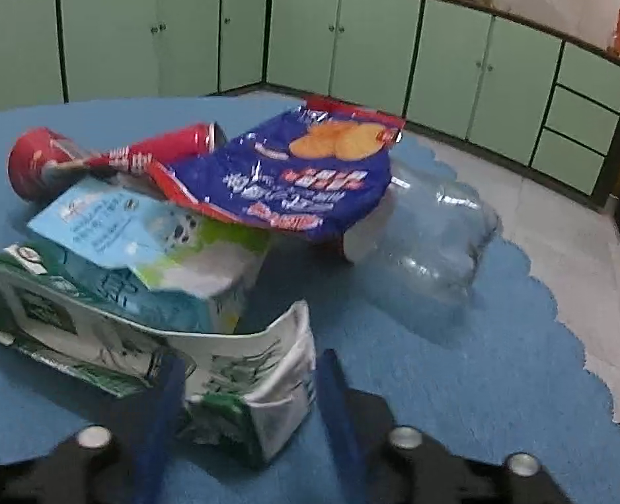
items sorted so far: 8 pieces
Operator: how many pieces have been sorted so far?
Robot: 8 pieces
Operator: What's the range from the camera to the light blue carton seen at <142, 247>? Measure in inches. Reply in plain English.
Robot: 6.7 in, roughly.
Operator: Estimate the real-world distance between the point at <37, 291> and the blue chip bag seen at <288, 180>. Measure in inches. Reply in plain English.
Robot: It comes to 4.4 in.
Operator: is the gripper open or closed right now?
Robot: it looks open, with a gap between the two fingers.
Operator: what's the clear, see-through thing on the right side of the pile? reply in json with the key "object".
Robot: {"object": "plastic bottle"}
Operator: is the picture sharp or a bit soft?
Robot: it's a bit soft and blurry, especially around the gripper at the bottom.
